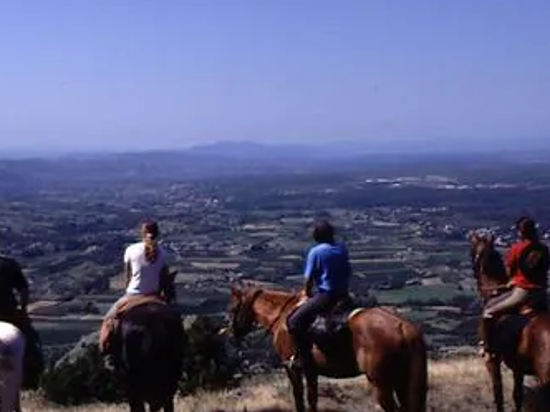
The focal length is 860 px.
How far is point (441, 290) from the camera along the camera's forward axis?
50771mm

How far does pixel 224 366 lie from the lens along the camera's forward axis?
15.4m

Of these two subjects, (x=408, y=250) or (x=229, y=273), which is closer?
(x=229, y=273)

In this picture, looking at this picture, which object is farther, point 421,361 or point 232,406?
point 232,406

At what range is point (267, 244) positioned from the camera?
80414mm

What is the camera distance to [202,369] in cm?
1513

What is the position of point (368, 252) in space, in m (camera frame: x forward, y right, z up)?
(72.11, 7.58, -3.78)

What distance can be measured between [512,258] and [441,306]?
3393 cm

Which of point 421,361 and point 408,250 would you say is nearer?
point 421,361

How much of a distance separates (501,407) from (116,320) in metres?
4.82

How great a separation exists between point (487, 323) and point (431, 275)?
47976 mm

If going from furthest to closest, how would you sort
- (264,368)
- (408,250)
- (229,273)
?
(408,250), (229,273), (264,368)

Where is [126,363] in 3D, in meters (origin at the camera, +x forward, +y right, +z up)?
(9.45, -1.64, -1.73)

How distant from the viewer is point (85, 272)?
61.0 m

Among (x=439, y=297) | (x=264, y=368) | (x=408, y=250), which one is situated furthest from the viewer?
(x=408, y=250)

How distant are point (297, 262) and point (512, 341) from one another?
55.6m

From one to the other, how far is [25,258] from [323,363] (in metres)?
67.2

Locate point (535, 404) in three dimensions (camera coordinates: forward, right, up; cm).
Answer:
(1215, 348, -266)

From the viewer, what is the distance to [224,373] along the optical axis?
15.1 meters

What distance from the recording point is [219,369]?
49.5 ft

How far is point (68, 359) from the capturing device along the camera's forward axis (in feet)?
51.3

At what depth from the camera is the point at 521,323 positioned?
33.4 feet

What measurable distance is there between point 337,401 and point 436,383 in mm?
1871
